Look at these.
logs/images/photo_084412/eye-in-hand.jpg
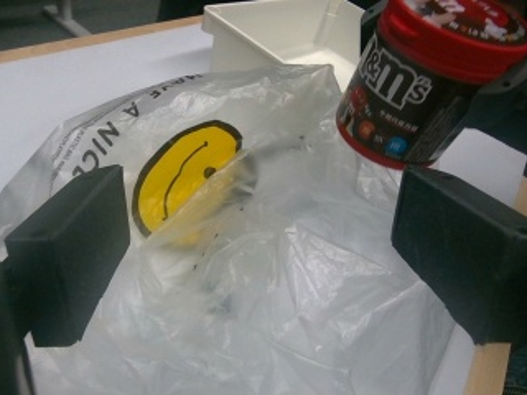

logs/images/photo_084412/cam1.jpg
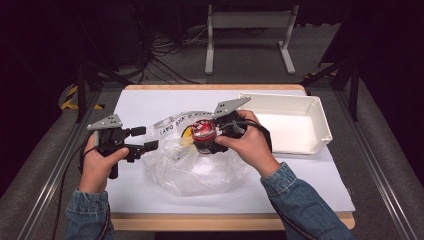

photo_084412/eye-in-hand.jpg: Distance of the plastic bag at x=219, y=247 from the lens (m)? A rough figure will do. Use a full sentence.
From where the picture was taken, the plastic bag at x=219, y=247 is about 0.21 m away.
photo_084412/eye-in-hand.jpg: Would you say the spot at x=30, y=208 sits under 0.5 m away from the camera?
Yep.
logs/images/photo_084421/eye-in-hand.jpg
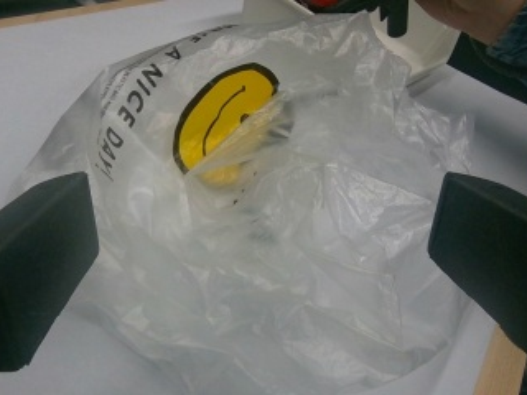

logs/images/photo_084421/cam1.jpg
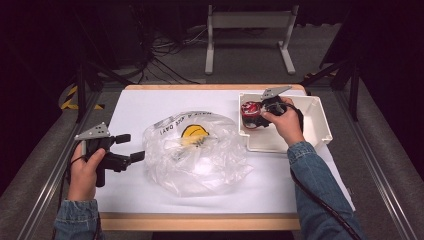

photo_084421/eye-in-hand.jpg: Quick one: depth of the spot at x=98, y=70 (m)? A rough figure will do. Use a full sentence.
From the lens, the spot at x=98, y=70 is about 0.34 m away.
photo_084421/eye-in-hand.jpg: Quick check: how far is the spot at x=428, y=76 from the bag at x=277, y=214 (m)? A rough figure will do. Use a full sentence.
The spot at x=428, y=76 and the bag at x=277, y=214 sit about 0.44 m from each other.
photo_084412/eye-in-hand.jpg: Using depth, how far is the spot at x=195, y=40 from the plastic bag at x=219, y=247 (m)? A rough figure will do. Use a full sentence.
From the spot at x=195, y=40 to the plastic bag at x=219, y=247 it is 0.42 m.
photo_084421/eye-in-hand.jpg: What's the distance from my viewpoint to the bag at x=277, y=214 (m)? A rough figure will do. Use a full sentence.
Measured from the camera, the bag at x=277, y=214 is 0.21 m away.
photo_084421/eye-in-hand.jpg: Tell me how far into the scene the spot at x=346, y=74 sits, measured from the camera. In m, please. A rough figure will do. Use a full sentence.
Along the camera's viewing axis, the spot at x=346, y=74 is 0.29 m out.
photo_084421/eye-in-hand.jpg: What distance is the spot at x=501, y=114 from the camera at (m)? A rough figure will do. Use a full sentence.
As far as I can tell, the spot at x=501, y=114 is 0.52 m from the camera.
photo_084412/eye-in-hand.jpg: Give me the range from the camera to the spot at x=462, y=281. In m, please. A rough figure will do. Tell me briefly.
The scene depth at the spot at x=462, y=281 is 0.09 m.
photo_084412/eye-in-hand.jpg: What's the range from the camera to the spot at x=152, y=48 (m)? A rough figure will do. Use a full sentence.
In camera coordinates, the spot at x=152, y=48 has a depth of 0.47 m.
